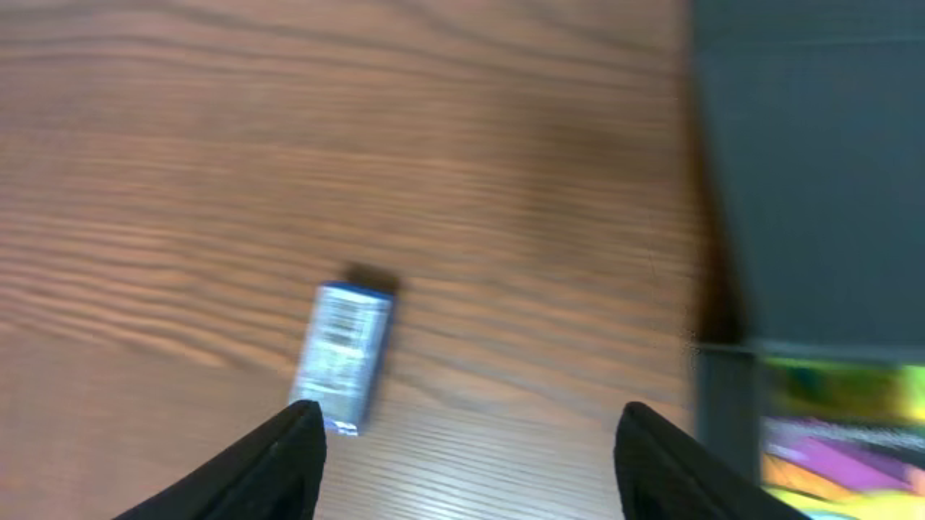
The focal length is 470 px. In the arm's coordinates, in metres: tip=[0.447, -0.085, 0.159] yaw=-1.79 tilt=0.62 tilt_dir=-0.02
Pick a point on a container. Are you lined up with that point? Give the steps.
Container: at (810, 175)
Spot straight below the gripper: (506, 368)
Offset right in the image ~ 0.135 m
Offset up in the image ~ 0.088 m
Image right, in the arm's axes = (cos(yaw), sin(yaw)) = (cos(-1.79), sin(-1.79)) = (-0.217, -0.976)
Image up, in the arm's axes = (-sin(yaw), cos(yaw)) = (0.976, -0.217)
Move = offset right * image right + offset up * image up = 0.135 * (-0.217, -0.976) + 0.088 * (0.976, -0.217) = (0.057, -0.151) m
Target = tip + move = (0.447, -0.085) + (0.057, -0.151) = (0.504, -0.236) m
Length of the move = sqrt(0.057**2 + (-0.151)**2) = 0.161 m
Lined up (within 0.02 m)? 0.161 >= 0.02, so no
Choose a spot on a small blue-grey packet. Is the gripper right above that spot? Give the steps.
Small blue-grey packet: at (343, 358)
Spot straight below the gripper: (506, 368)
Offset right in the image ~ -0.086 m
Offset up in the image ~ 0.004 m
Image right, in the arm's axes = (cos(yaw), sin(yaw)) = (cos(-1.79), sin(-1.79)) = (-0.217, -0.976)
Image up, in the arm's axes = (-sin(yaw), cos(yaw)) = (0.976, -0.217)
Move = offset right * image right + offset up * image up = -0.086 * (-0.217, -0.976) + 0.004 * (0.976, -0.217) = (0.023, 0.083) m
Target = tip + move = (0.447, -0.085) + (0.023, 0.083) = (0.470, -0.002) m
Length of the move = sqrt(0.023**2 + 0.083**2) = 0.086 m
Lined up (within 0.02 m)? 0.086 >= 0.02, so no
